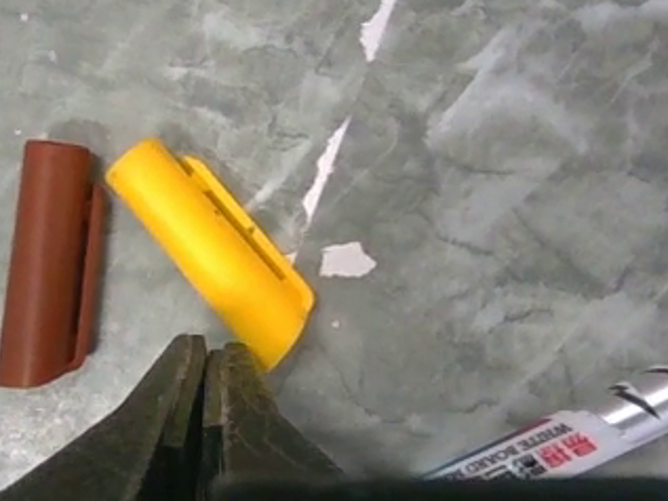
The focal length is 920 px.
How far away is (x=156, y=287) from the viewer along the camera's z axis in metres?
0.157

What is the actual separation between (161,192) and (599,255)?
2.87 inches

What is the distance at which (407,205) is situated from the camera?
0.509 feet

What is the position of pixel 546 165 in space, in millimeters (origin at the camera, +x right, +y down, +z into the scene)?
(34, -14, 154)

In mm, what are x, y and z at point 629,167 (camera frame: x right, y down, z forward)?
(47, -14, 154)

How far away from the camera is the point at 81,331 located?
0.154 m

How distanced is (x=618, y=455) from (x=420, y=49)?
0.073 meters

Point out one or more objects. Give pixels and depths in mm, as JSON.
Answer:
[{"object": "brown pen cap", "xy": [47, 262], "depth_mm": 147}, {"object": "yellow pen cap", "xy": [209, 249], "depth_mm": 147}]

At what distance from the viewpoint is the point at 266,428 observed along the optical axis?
4.01 inches

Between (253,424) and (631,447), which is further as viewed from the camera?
(631,447)

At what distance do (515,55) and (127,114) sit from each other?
0.213 feet

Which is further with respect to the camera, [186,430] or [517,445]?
[517,445]

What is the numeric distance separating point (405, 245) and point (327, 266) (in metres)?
0.014

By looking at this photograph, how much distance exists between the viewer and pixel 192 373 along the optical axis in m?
0.125

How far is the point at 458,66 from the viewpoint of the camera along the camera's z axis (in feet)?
0.498

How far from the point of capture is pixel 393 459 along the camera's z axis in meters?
0.161

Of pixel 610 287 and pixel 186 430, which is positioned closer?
pixel 186 430

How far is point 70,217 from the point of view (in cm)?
14.7
